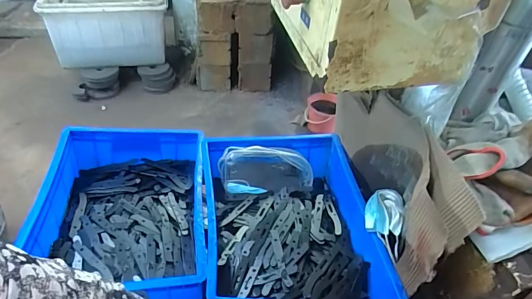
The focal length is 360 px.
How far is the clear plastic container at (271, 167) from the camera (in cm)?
81.2
